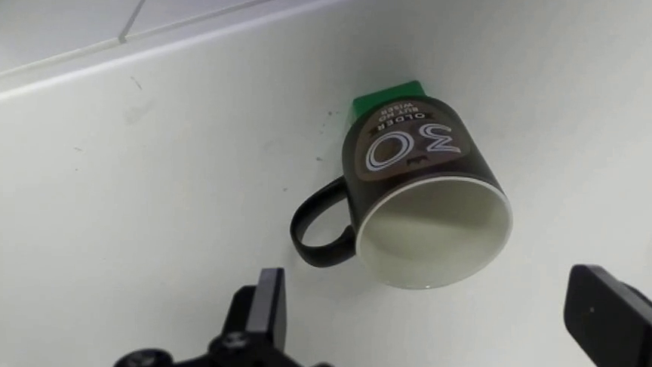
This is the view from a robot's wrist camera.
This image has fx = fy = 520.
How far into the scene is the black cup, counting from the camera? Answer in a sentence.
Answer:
Relative to the camera, the black cup sits at a depth of 0.323 metres.
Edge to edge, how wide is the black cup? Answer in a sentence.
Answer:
From the image, the width of the black cup is estimated at 0.111 metres.
